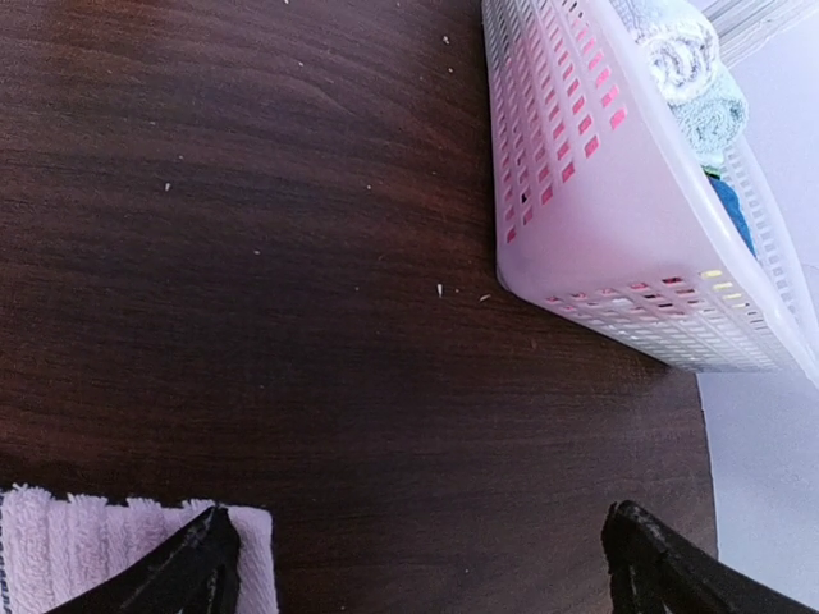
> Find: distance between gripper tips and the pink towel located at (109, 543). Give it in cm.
7.9
